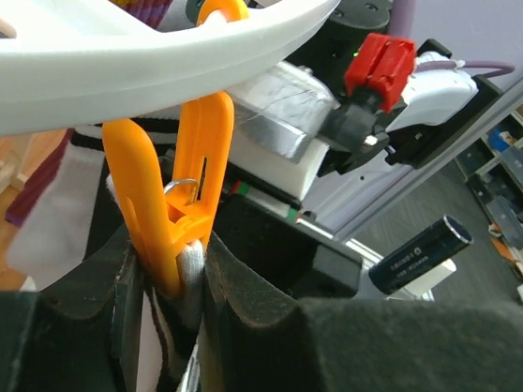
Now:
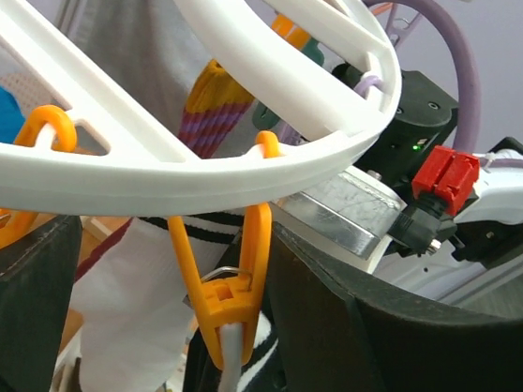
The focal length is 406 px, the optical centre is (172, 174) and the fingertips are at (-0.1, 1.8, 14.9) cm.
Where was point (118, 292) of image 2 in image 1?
[57, 240]
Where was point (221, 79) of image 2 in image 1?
out of view
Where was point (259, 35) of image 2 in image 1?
out of view
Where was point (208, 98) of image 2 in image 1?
out of view
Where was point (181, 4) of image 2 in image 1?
out of view
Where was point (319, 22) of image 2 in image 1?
out of view
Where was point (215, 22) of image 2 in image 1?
out of view
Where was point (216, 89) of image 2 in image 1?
out of view
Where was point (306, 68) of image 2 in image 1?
out of view
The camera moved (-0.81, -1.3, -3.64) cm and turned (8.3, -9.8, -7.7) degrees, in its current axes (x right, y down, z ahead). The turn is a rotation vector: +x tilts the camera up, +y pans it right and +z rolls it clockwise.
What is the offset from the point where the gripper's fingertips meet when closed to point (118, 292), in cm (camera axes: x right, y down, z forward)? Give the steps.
Match in image 1: (57, 240)
Lens distortion: small
With the camera's turn undone = (57, 240) rotated by (-8.3, 9.8, 7.7) degrees = (115, 287)
Disparity in y = 287 - 292 = -5 px, too small to triangulate
Estimated depth ~ 27.3 cm
Right of the camera = (x - centre x) * depth / focal length = (118 - 172) * 27.3 / 406 = -3.6 cm
Down from the camera = (y - centre y) * depth / focal length = (292 - 174) * 27.3 / 406 = 7.9 cm
From the fingertips = (right, down, depth) - fingertips = (-3.6, 7.9, 27.3) - (-0.1, 1.8, 14.9) = (-3.5, 6.1, 12.4) cm
If I closed now, would that point be between the fingertips? no
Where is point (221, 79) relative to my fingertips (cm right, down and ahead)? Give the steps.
Match in image 1: out of view, so can't triangulate
Estimated depth ~ 30.2 cm
Right of the camera = (x - centre x) * depth / focal length = (221 - 172) * 30.2 / 406 = 3.6 cm
Down from the camera = (y - centre y) * depth / focal length = (79 - 174) * 30.2 / 406 = -7.1 cm
From the fingertips = (right, down, depth) - fingertips = (3.6, -7.1, 30.2) - (-0.1, 1.8, 14.9) = (3.7, -8.9, 15.3) cm
If I closed now, would that point be between the fingertips? no
